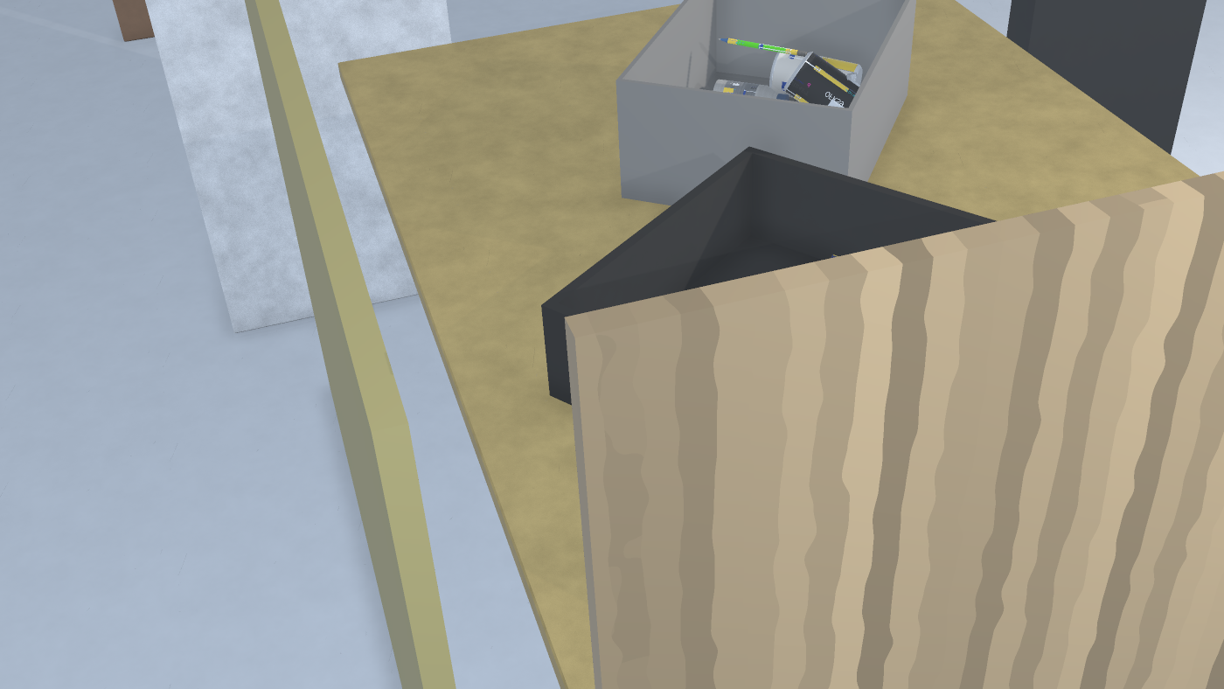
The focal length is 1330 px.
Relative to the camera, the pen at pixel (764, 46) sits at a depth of 6.2 ft.
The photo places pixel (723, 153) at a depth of 5.5 ft.
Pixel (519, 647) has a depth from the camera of 6.6 ft.
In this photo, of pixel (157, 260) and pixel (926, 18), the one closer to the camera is pixel (926, 18).
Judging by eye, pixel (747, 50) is 6.6 ft from the camera.
